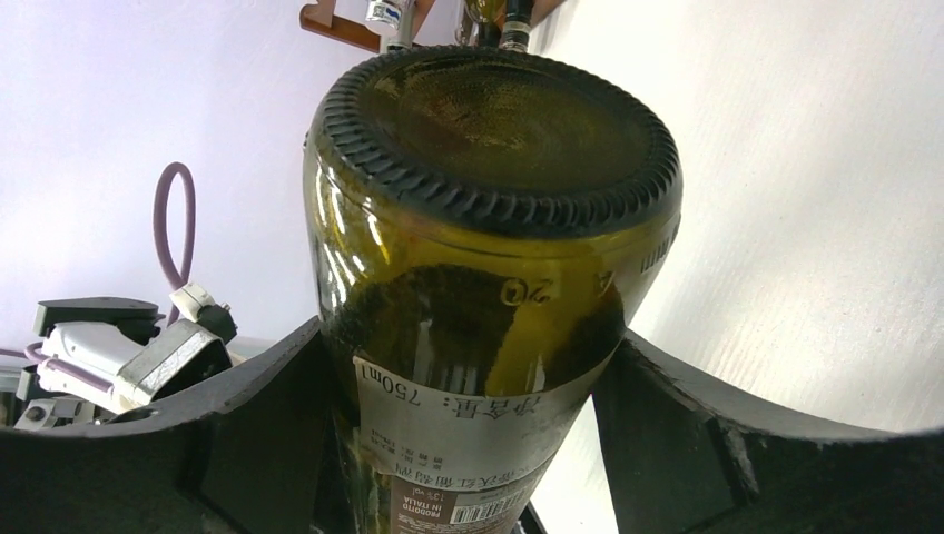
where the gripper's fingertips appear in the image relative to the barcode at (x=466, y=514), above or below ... Above.
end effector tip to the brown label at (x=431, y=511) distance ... 0.053 m.
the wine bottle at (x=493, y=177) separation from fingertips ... 0.081 m.
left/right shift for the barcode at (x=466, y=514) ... 0.001 m to the right.
